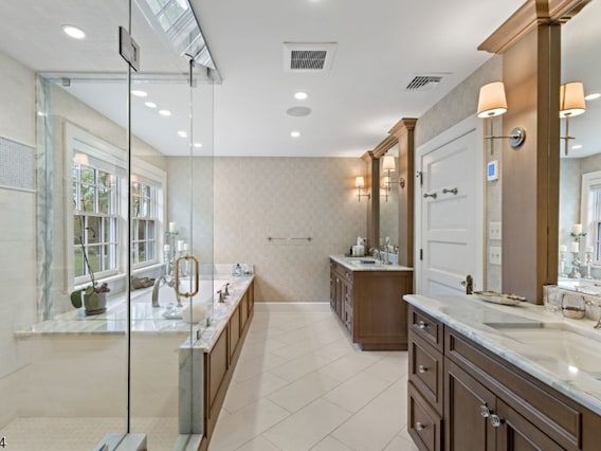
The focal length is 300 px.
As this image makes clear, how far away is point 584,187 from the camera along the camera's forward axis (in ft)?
5.05

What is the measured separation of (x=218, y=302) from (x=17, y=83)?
7.12ft

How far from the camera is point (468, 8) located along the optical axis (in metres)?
1.73

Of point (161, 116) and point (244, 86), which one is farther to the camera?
point (244, 86)

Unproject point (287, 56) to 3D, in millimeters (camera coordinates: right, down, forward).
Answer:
(-98, -1191, 2148)

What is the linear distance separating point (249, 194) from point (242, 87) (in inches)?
98.0

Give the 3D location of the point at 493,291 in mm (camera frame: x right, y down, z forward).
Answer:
(1249, 429, 2038)

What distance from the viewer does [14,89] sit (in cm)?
150

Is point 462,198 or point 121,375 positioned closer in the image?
point 121,375

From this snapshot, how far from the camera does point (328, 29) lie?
6.18 feet

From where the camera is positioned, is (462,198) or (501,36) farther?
(462,198)

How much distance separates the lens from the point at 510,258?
195 cm

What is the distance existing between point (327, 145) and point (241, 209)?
1711 millimetres

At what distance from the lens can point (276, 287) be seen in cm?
500

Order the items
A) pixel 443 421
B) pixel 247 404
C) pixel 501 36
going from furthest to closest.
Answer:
pixel 247 404 → pixel 501 36 → pixel 443 421

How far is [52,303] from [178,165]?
119 cm

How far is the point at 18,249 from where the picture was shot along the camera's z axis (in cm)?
155

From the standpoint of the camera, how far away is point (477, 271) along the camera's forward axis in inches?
92.6

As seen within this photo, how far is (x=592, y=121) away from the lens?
149 cm

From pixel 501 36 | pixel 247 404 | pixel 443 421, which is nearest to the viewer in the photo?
pixel 443 421

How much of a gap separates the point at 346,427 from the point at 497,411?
1.24m

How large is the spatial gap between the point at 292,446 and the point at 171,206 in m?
1.76

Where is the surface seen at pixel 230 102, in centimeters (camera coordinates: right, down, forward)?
(-69, -120, 294)
